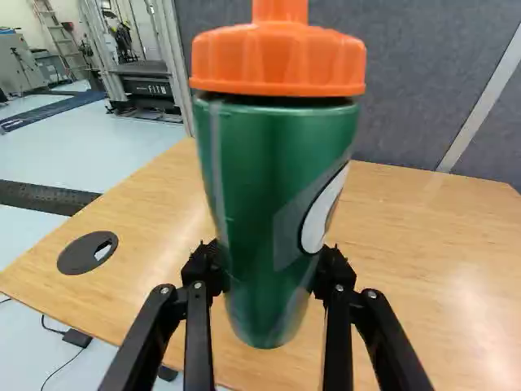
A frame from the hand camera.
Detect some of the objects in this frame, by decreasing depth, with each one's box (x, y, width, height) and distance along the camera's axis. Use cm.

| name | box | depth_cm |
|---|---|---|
| metal ladder | [33, 0, 54, 81] | 485.4 |
| gray machine | [78, 0, 115, 135] | 238.8 |
| black power adapter | [62, 328, 31, 21] | 78.8 |

